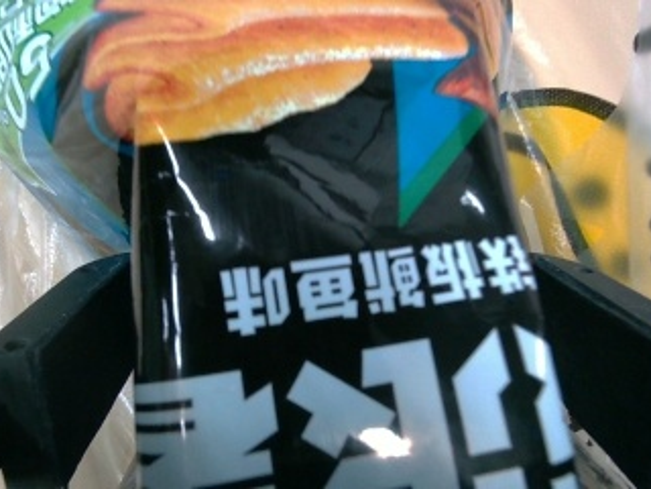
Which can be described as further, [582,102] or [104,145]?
[582,102]

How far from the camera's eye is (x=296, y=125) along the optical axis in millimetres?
50

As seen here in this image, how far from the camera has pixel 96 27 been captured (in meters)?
0.06

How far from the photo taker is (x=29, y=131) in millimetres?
70

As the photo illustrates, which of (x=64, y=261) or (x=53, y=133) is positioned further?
(x=64, y=261)

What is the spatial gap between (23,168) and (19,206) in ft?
0.20

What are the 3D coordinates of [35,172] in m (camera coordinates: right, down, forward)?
(-0.055, -0.014, 0.079)

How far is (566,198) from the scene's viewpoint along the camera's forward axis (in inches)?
6.01

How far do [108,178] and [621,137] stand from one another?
148 millimetres

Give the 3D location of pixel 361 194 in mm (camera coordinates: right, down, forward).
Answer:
(4, -6, 50)

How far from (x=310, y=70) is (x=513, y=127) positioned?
0.414 feet

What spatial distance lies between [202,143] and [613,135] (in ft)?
0.47

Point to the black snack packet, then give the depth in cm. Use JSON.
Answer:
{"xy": [322, 296], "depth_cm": 4.6}

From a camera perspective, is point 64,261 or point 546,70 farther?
point 546,70

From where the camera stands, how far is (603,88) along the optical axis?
166 millimetres

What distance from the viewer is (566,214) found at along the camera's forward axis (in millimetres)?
152

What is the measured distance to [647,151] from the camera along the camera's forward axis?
0.446 feet

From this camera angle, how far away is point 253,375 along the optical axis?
44 millimetres
